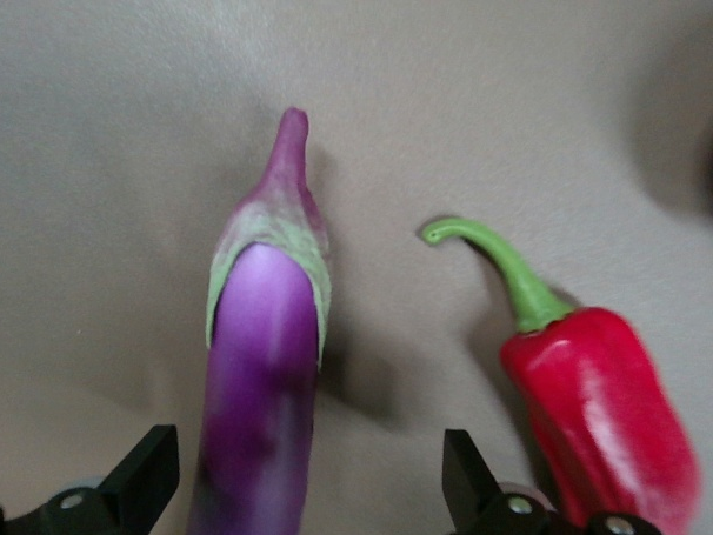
If the photo is trimmed a little at a time from the bottom, which of the red chili pepper seen at (612,437) or the purple eggplant gets cut off first?
Answer: the red chili pepper
If the purple eggplant rolls and bumps the red chili pepper seen at (612,437), does the red chili pepper seen at (612,437) get pushed left or right as the camera sees it?
Answer: right
If y coordinates were measured upward from the bottom edge of the photo, which of the red chili pepper seen at (612,437) or the purple eggplant would have the larger y?
Answer: the purple eggplant
From the camera's view, is it untrue that the purple eggplant is not to the left of the red chili pepper seen at (612,437)?
Answer: yes
